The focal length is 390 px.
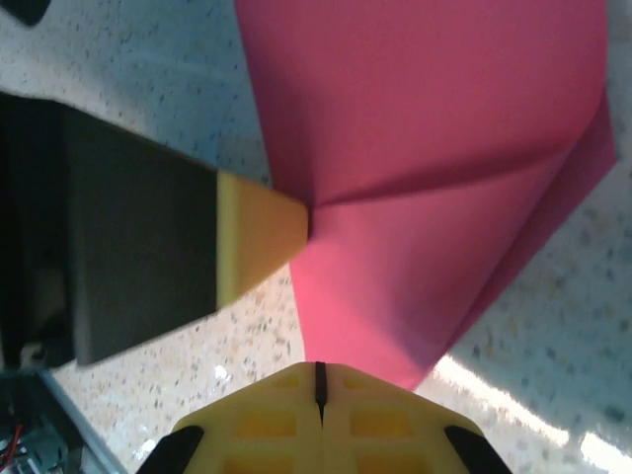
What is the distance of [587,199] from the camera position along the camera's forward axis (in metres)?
0.084

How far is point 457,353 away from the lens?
105mm

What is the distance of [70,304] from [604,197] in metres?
0.120

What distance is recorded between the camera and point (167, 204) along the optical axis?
0.088 metres

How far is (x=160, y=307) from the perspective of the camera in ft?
0.303

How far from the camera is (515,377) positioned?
98 mm

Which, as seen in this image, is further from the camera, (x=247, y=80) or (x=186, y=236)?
(x=247, y=80)

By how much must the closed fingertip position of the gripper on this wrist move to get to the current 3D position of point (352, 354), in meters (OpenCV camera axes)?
(0.010, 0.002, 0.033)

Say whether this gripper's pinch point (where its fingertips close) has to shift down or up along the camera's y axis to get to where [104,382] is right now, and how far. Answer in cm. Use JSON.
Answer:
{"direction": "down", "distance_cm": 5.3}

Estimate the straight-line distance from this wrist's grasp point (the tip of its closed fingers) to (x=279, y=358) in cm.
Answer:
5.6

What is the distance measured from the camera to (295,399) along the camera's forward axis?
7.2 cm

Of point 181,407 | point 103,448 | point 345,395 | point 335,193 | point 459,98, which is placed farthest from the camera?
point 103,448

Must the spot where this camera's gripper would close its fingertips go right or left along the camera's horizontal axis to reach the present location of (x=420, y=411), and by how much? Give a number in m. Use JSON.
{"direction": "right", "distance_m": 0.017}

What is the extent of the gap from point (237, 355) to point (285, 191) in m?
0.073

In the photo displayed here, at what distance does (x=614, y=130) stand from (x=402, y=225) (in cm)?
5.2

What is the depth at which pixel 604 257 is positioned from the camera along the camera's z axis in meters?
0.083

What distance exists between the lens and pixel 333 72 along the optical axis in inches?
4.55

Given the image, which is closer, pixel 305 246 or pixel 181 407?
pixel 305 246

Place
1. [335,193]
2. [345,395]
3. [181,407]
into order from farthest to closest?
1. [181,407]
2. [335,193]
3. [345,395]

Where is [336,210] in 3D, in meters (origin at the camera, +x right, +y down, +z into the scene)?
(0.006, -0.009, 0.121)

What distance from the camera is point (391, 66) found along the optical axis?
0.105 meters

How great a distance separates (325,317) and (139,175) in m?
0.073

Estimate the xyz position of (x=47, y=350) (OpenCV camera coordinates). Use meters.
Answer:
(-0.064, 0.026, 0.091)

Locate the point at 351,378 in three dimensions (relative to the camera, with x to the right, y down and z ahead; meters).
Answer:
(0.007, 0.029, 0.081)

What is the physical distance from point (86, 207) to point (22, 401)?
310 mm

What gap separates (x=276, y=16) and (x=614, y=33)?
0.092 metres

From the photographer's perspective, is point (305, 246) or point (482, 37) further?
point (305, 246)
